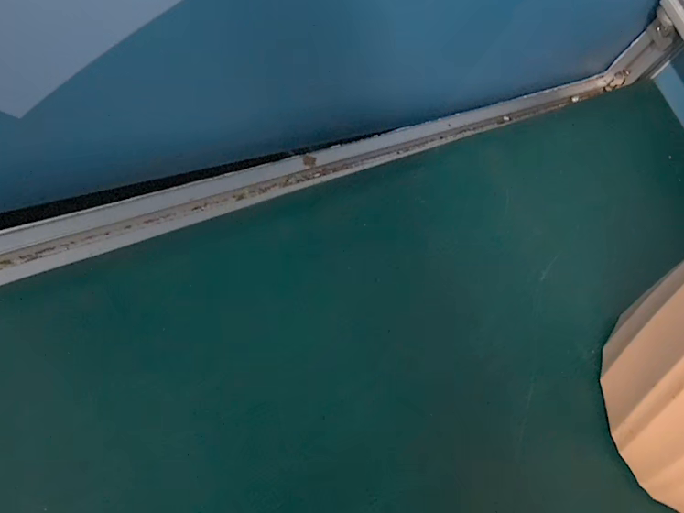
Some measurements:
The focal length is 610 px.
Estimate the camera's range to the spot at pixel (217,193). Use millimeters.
368
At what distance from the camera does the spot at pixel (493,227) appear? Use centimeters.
41.5
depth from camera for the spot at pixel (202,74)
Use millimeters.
335
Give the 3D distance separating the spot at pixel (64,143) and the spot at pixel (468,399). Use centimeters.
24.9
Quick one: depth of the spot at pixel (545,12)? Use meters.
0.429
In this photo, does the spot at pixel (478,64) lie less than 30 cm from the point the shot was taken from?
No.
